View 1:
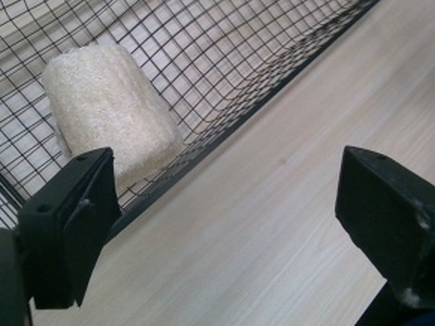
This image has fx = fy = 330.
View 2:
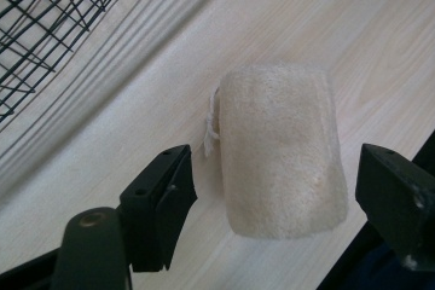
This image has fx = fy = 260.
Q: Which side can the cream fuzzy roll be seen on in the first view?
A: left
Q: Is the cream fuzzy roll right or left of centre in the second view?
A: right
